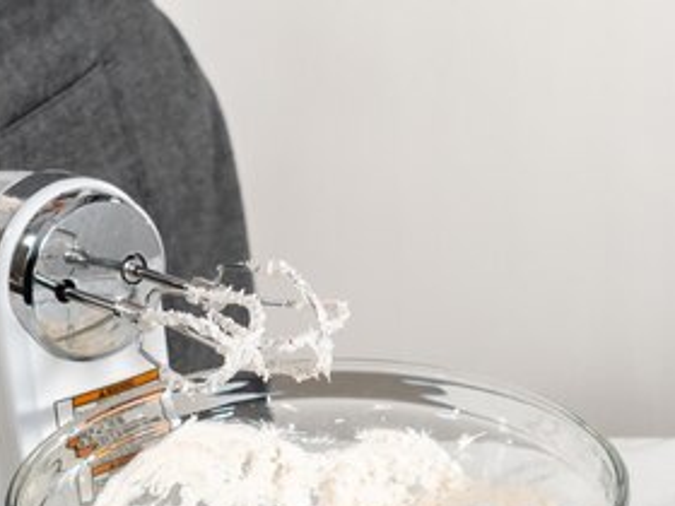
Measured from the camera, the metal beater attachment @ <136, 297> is 4.0 ft away.
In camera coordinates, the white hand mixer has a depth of 4.0 ft.
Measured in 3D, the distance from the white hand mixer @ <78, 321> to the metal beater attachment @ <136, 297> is 0.1 ft.
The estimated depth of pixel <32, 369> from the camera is 4.0 ft.
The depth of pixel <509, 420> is 4.0 ft.
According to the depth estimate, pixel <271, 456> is 4.0 ft from the camera.
